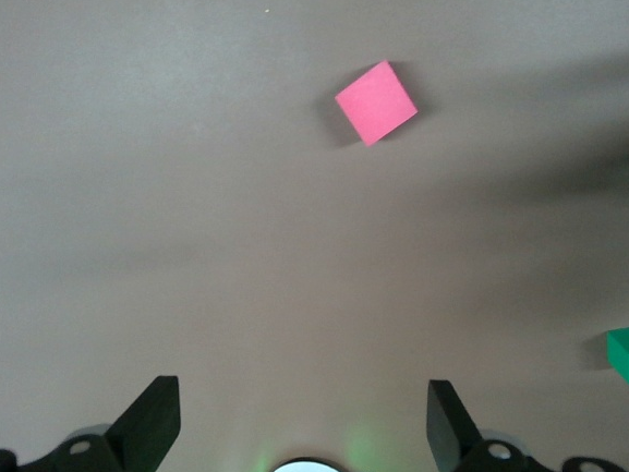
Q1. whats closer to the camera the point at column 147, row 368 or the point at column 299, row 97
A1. the point at column 299, row 97

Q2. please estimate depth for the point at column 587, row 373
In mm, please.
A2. 563 millimetres

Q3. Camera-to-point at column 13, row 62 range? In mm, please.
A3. 496 millimetres

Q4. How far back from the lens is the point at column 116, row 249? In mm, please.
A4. 569 millimetres

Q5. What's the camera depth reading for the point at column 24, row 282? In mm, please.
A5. 603 millimetres

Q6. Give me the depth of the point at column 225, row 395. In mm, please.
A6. 640 millimetres

